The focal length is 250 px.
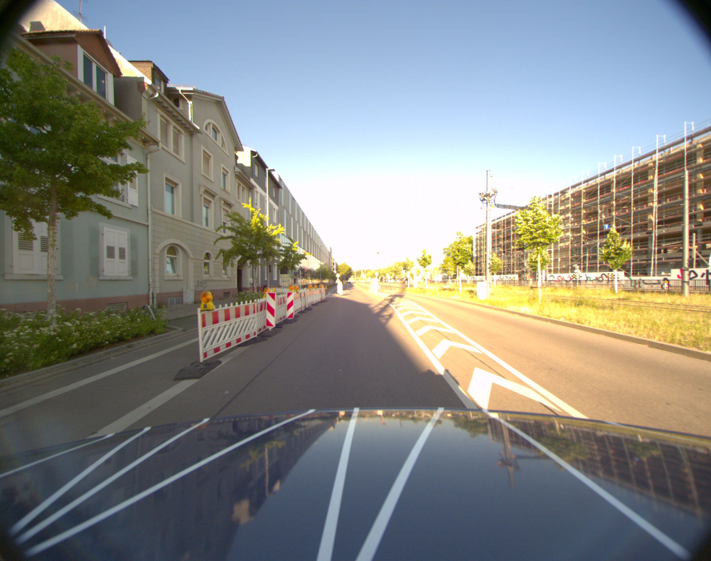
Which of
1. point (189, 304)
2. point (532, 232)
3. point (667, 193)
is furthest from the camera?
point (667, 193)

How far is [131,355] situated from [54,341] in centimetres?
142

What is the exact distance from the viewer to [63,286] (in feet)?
28.7

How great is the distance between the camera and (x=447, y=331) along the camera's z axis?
8.08m

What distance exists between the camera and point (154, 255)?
12.8 meters

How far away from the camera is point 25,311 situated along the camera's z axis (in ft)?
25.3

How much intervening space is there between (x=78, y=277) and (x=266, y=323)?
26.2 ft

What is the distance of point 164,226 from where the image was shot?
13570 mm

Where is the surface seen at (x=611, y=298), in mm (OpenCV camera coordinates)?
(20813, 1287, 20404)

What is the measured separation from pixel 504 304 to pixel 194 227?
1932 centimetres

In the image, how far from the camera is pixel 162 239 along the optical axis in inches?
529

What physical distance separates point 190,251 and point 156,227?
2.89 meters

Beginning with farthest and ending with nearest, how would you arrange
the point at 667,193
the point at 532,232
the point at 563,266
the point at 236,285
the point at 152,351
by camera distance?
the point at 563,266 → the point at 667,193 → the point at 236,285 → the point at 532,232 → the point at 152,351

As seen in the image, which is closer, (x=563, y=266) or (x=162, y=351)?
(x=162, y=351)

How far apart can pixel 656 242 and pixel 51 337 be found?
2789 inches

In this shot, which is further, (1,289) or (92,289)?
(92,289)

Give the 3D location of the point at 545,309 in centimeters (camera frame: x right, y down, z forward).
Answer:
(825, 117, 1091)

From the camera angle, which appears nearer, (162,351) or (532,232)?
(162,351)

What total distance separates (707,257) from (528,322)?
42021 mm

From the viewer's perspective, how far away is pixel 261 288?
1105 inches

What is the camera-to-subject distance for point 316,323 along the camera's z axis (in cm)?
1014

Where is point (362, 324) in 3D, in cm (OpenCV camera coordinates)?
(21, 159, 966)

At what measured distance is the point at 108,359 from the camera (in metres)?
5.50
